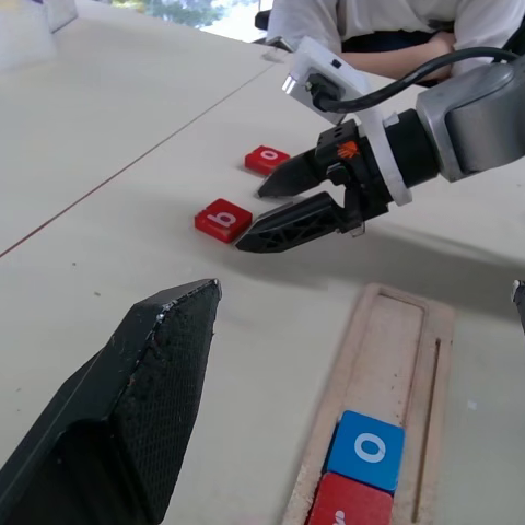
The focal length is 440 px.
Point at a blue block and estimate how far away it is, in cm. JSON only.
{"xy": [365, 454], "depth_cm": 18.2}
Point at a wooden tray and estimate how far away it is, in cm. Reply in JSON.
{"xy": [389, 374], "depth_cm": 22.2}
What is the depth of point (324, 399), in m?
0.205
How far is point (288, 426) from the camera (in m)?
0.196
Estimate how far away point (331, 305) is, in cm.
25.5
